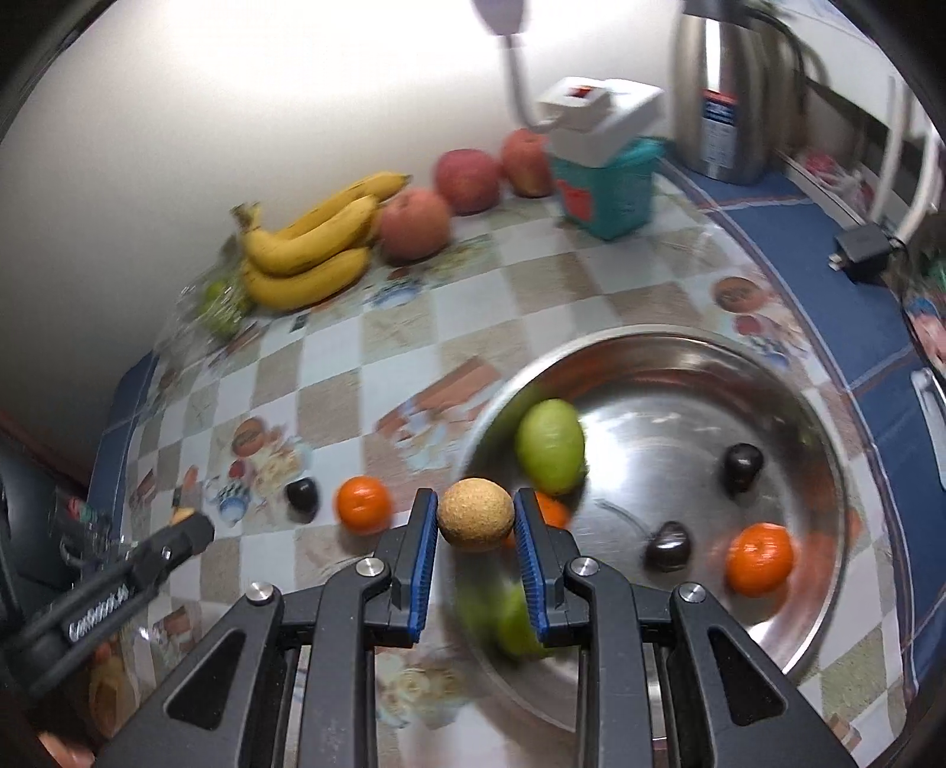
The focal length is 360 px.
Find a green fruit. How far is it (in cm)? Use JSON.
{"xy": [550, 446], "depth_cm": 18.2}
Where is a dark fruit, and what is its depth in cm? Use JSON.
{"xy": [302, 495], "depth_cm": 22.9}
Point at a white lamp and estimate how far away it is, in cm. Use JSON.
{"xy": [619, 120], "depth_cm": 18.2}
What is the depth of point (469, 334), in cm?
27.3
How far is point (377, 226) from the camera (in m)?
0.345
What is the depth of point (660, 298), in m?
0.241
